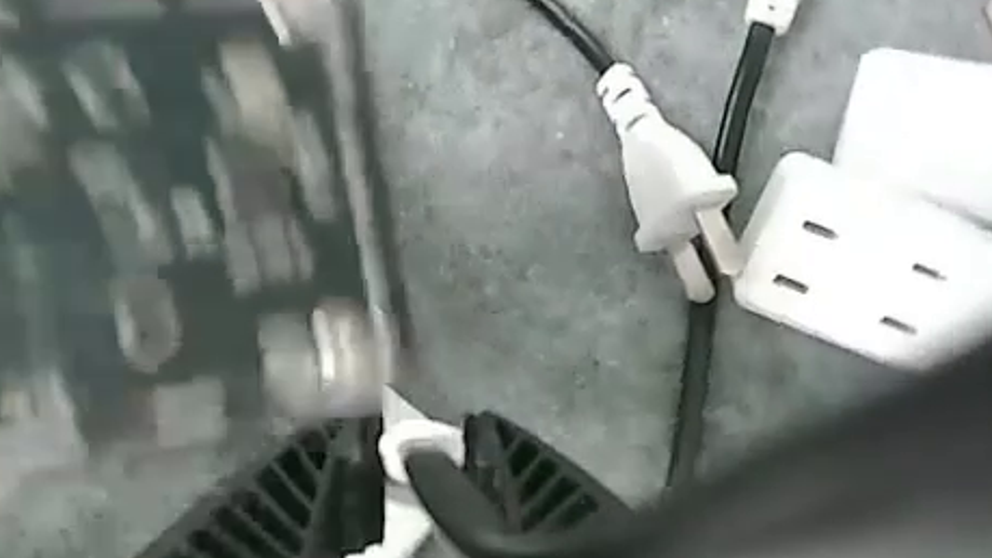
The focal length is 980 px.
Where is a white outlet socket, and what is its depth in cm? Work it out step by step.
Pixel: (880, 264)
Edges: (847, 348), (907, 198)
Size in the image = sqrt((907 - 847)**2 + (348 - 198)**2) = 162 px
Physical size ~ 3.2 cm
Depth = focal length * physical size / size in the image = 980 * 3.2 / 162 = 19.4 cm
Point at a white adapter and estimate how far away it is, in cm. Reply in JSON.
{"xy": [988, 128], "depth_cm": 18.7}
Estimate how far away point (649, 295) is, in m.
0.212
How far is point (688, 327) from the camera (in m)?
0.210
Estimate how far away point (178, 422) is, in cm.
21.5
